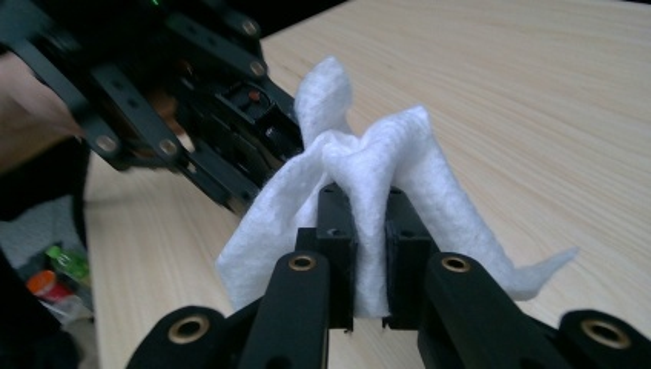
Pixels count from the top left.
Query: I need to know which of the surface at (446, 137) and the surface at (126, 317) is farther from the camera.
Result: the surface at (446, 137)
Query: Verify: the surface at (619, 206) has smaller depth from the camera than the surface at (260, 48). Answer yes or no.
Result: no
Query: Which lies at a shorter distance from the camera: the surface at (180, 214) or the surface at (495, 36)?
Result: the surface at (180, 214)
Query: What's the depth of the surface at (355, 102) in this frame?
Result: 34.6 centimeters
